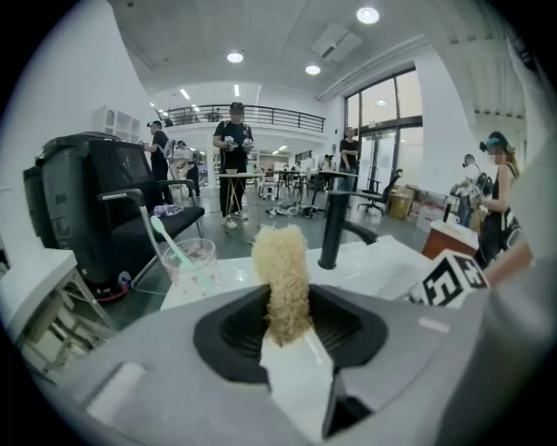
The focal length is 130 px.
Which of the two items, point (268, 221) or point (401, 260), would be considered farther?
point (268, 221)

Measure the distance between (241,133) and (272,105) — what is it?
5555mm

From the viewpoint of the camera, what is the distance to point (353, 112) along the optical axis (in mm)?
4347

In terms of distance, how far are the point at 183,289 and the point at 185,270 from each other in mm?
45

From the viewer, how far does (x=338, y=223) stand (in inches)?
10.43

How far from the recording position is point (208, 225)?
1.711 meters

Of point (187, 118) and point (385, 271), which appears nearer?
point (385, 271)

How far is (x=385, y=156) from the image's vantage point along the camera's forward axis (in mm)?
3563

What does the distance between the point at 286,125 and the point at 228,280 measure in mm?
6882

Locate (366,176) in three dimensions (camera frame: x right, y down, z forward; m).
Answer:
(3.118, -1.710, 4.451)

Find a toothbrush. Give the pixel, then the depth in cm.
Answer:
[169, 240], 19.3 cm

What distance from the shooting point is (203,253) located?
9.27 inches

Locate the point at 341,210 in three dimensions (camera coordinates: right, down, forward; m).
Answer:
(0.114, -0.021, 0.256)

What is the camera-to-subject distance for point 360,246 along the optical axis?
1.297 ft

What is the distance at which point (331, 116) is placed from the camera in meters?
5.249

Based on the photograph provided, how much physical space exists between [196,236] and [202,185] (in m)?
5.139

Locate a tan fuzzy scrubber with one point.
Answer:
(280, 274)

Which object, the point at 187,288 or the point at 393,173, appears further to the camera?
the point at 393,173

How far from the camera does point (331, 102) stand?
5.019 meters
